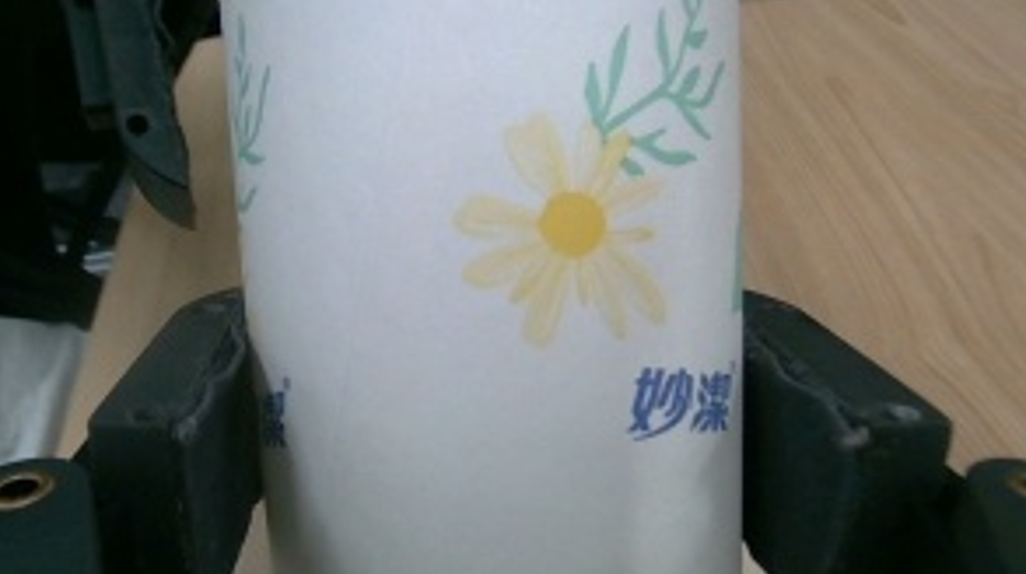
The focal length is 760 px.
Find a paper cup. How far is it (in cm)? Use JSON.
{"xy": [484, 29], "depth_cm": 7.0}
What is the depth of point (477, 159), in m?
0.071
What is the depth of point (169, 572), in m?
0.069
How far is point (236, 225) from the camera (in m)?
0.348
